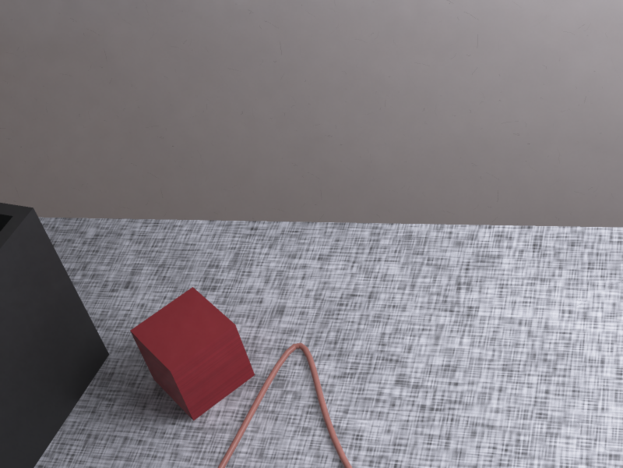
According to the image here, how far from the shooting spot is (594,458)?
53.6 centimetres

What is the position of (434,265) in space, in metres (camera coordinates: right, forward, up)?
(0.073, 0.654, -0.019)

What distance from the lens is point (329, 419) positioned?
0.584m

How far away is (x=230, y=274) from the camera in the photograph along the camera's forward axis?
2.251 feet

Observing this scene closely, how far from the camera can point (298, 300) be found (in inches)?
25.86

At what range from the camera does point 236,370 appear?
610 mm

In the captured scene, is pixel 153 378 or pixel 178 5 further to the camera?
pixel 178 5

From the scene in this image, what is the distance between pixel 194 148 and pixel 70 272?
281mm

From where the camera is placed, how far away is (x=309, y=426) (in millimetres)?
587

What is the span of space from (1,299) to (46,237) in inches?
1.74

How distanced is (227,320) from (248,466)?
0.256 feet

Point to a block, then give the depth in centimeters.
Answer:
(193, 352), 58.4 centimeters

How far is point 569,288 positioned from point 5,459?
0.323m

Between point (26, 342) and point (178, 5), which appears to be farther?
point (178, 5)

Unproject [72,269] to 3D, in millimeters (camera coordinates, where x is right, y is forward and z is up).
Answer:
(-157, 721, -23)

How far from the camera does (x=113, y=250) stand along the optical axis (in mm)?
726

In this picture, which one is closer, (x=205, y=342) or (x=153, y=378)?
(x=205, y=342)

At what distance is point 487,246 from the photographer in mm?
656
